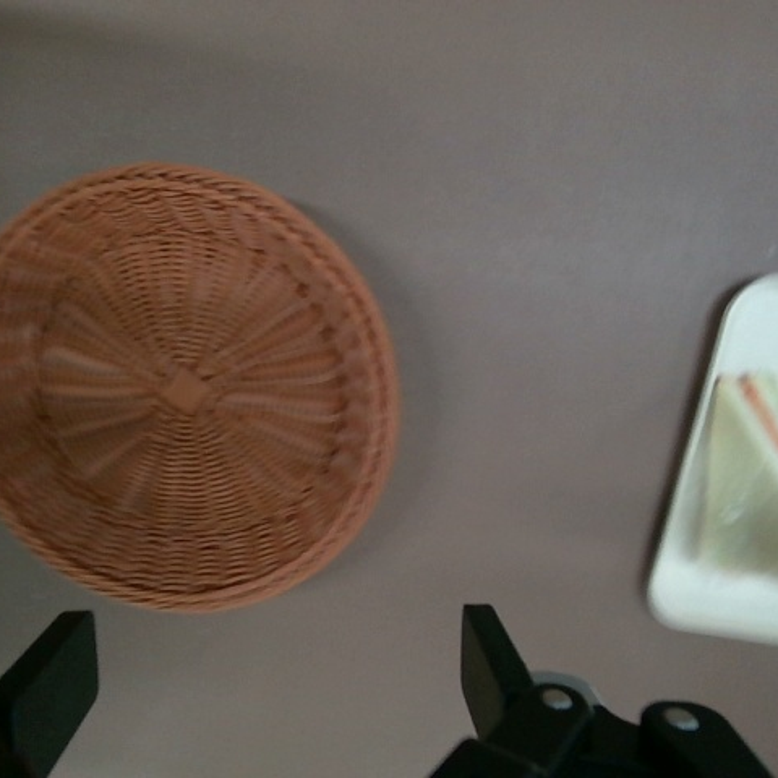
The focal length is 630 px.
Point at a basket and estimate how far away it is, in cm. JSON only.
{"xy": [175, 373], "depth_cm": 43.8}
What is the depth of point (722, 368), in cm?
44.5
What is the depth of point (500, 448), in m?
0.462
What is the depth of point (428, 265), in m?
0.435
